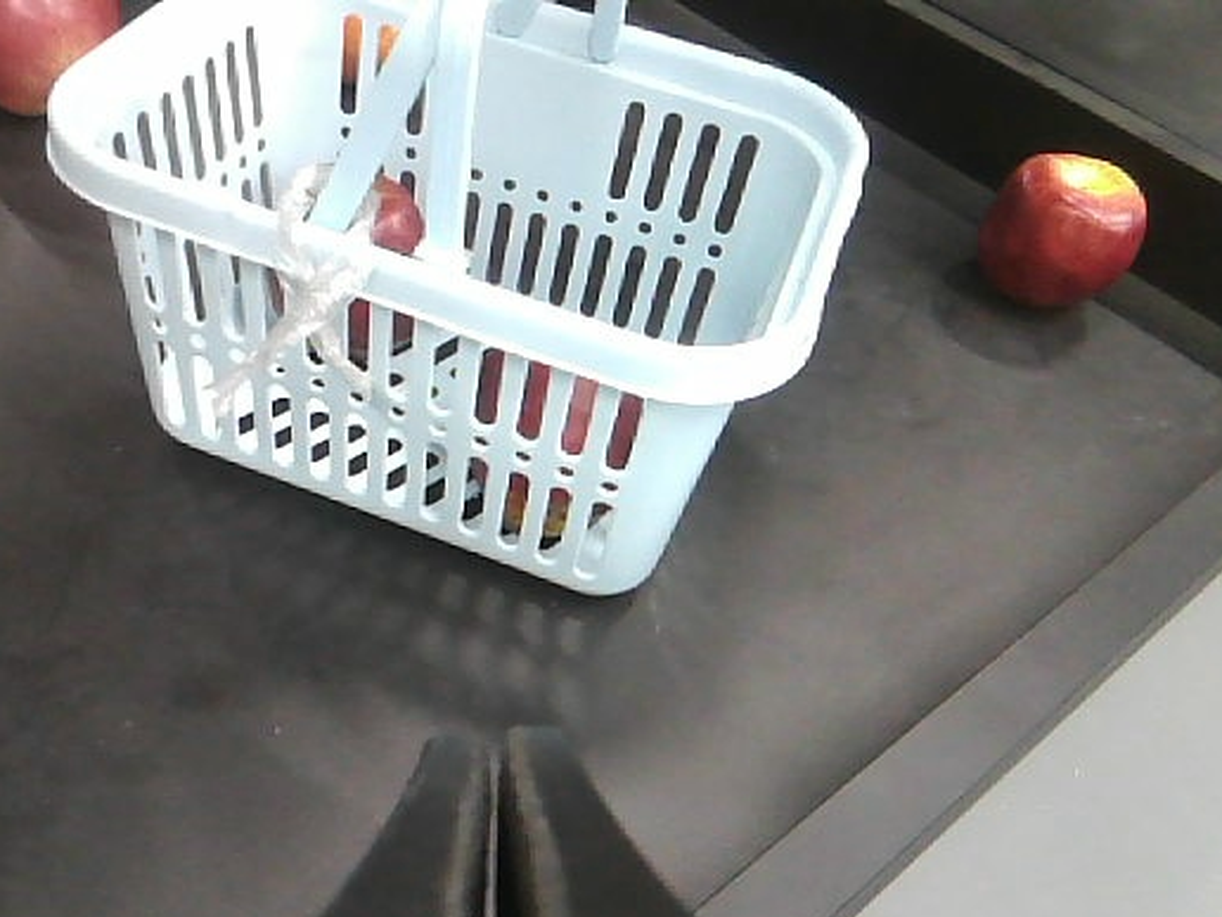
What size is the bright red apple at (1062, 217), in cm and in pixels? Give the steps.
Actual size ≈ 7.5 cm
Edges: (1062, 155), (1062, 304)
Size in the image = 304 - 155 = 149 px
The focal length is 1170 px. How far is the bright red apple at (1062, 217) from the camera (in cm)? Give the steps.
Depth = focal length * actual size / size in the image = 1170 * 7.5 / 149 = 58.9 cm
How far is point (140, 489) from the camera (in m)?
0.48
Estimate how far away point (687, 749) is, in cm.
42.8
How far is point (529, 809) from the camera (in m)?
0.10
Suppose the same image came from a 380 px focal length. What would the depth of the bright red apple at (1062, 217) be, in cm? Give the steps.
Depth = focal length * actual size / size in the image = 380 * 7.5 / 149 = 19.1 cm
